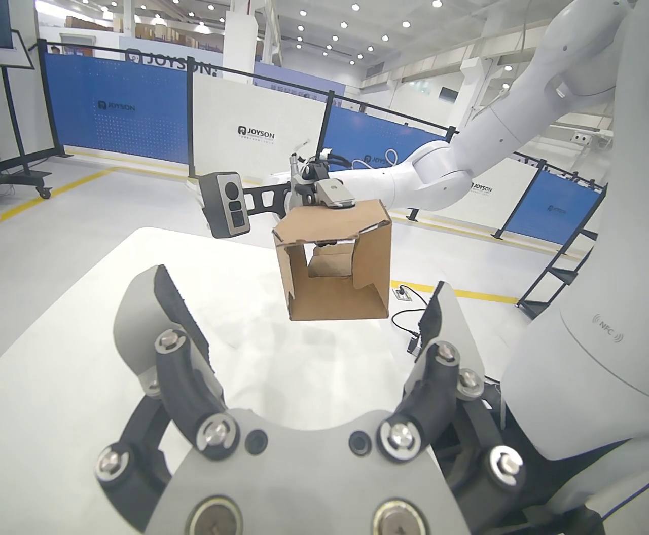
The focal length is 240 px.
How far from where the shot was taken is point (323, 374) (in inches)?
15.50

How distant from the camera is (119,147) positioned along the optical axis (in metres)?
2.64

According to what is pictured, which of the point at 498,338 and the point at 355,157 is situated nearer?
the point at 498,338

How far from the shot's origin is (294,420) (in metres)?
0.32

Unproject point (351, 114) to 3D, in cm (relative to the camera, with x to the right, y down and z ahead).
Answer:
(44.7, -170.2, 257.1)

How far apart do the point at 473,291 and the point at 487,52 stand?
4.57 meters

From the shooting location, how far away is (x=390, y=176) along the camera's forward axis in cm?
40.6

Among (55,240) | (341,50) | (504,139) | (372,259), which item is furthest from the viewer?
(341,50)

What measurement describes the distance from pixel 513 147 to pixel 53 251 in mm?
2080

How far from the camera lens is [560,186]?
311.6 centimetres

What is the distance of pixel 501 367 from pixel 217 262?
1.65m

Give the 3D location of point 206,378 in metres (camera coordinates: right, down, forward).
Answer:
(-0.034, 0.035, 0.077)

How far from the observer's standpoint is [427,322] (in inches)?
4.02

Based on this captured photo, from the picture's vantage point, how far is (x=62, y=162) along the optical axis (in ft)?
8.04

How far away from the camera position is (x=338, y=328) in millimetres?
493

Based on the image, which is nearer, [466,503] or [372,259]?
[466,503]

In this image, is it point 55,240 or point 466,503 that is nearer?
point 466,503

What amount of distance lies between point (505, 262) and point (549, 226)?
1644mm

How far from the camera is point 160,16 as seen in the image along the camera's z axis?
347.2 centimetres

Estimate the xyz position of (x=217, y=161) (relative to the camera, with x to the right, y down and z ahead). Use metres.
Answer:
(-1.080, -1.286, 2.777)

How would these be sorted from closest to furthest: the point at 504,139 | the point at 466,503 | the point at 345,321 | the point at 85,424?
the point at 466,503
the point at 85,424
the point at 504,139
the point at 345,321

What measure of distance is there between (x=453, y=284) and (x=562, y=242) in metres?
3.23

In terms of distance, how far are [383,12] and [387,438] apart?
21.028ft
